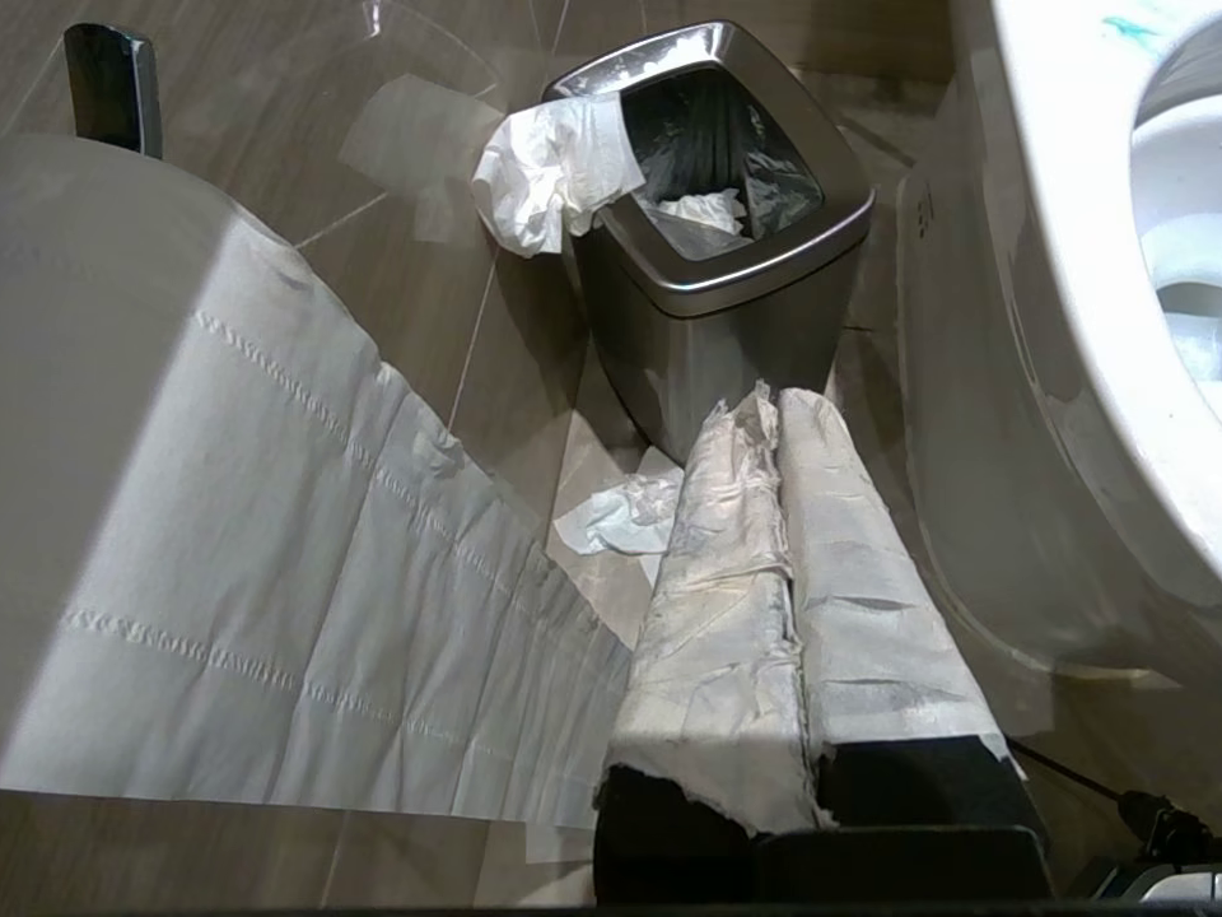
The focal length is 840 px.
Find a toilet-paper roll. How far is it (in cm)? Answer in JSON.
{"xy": [227, 603], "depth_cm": 14.8}
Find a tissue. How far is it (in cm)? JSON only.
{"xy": [555, 170], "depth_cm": 53.6}
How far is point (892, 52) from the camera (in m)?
1.023
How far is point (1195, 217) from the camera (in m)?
0.551
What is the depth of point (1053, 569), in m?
0.608
